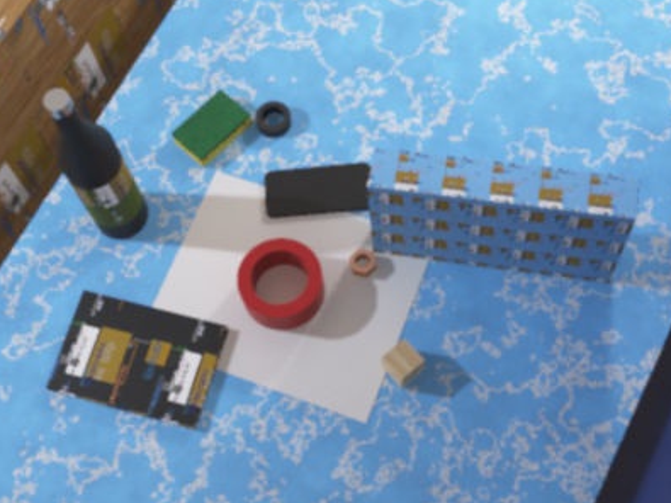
> How far is the phone near (316, 191) from where the picture was taken? Reply in plain English.
The distance between the camera and the phone near (316, 191) comes out to 1.49 meters.
> Less than 0.65 meters from the camera: is that where the bottle near (95, 170) is?
No
> Which is nearer in depth, the box near (500, 213) or the sponge near (211, 128)? Reply in plain English.
For the box near (500, 213) versus the sponge near (211, 128), closer to the camera is the box.
> I need to know: is the spot at (131, 43) over 3 meters from the camera?
No
> Relative to the camera, is the spot at (590, 254) nearer than the spot at (169, 51)?
Yes
> The spot at (107, 56) — depth? Reply in plain English.
From the lens, the spot at (107, 56) is about 1.79 meters away.
